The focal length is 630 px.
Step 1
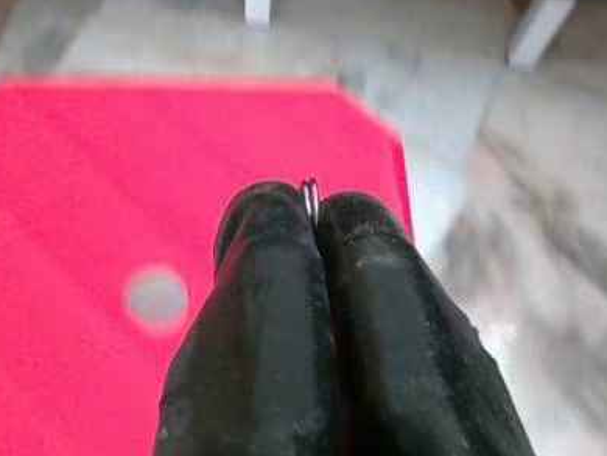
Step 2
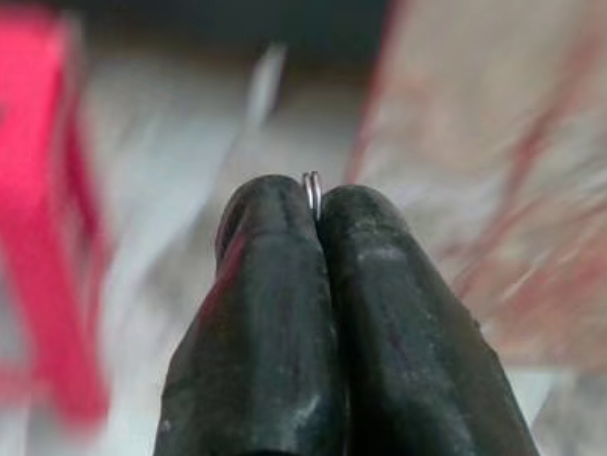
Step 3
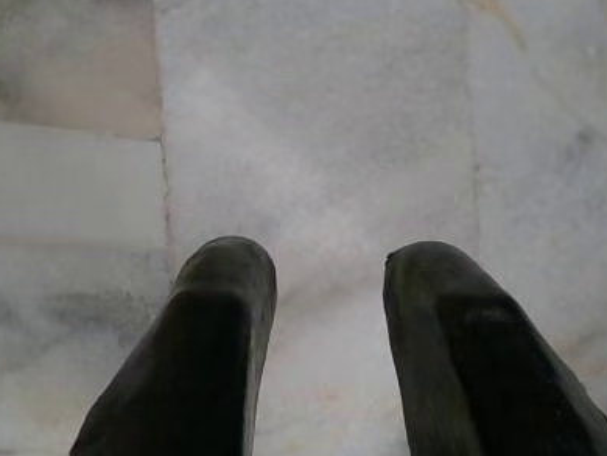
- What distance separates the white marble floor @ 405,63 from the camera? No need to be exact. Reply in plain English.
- From where the picture was taken, the white marble floor @ 405,63 is about 0.67 m away.
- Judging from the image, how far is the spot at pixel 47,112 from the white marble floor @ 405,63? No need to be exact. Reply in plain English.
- Taking depth into account, the spot at pixel 47,112 and the white marble floor @ 405,63 are 0.38 m apart.
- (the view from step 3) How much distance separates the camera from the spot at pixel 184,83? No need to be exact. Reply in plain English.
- The distance from the camera to the spot at pixel 184,83 is 0.65 m.
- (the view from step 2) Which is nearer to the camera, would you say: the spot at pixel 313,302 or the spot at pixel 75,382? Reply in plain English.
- Checking the spot at pixel 313,302 against the spot at pixel 75,382, the one with less depth is the spot at pixel 313,302.
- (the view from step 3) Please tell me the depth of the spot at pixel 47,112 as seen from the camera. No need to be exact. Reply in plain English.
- Seen from the camera, the spot at pixel 47,112 lies at a depth of 0.65 m.
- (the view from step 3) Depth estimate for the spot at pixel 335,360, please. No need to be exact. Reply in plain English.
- The range from the camera to the spot at pixel 335,360 is 0.67 m.
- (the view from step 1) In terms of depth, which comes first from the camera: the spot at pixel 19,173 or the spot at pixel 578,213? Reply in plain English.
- Looking at the spot at pixel 19,173 and the spot at pixel 578,213, what sits nearer the lens is the spot at pixel 19,173.
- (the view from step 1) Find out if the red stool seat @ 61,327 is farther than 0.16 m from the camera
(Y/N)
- Y
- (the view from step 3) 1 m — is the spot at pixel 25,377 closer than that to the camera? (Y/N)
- Y
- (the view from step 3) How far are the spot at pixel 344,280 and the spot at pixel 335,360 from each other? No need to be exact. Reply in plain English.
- The spot at pixel 335,360 lies at a distance from the spot at pixel 344,280 of about 0.09 m.
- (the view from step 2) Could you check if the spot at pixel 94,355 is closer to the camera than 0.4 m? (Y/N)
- N
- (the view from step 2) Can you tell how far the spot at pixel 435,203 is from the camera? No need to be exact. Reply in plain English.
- Measured from the camera, the spot at pixel 435,203 is 0.57 m away.
